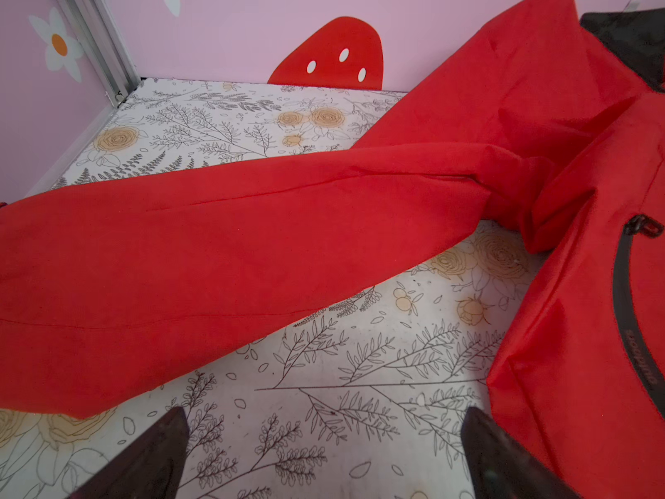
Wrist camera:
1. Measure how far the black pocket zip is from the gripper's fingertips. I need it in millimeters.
approximately 176 mm
